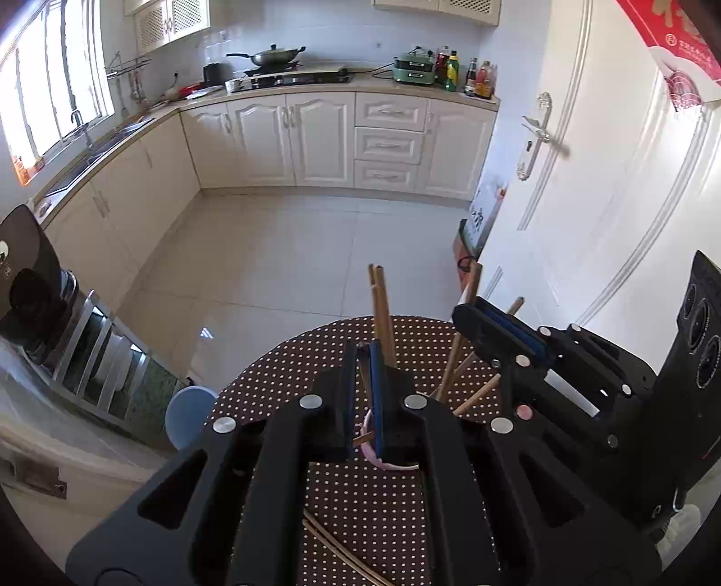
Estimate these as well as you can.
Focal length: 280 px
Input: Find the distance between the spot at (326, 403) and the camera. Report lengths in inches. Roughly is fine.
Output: Roughly 3 in.
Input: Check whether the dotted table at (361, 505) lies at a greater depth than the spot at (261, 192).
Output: No.
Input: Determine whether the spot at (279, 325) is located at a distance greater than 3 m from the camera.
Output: No.
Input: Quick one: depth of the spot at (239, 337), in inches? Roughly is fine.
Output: Its depth is about 45 in.
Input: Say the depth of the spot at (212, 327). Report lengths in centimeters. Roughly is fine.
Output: That's 117 cm.
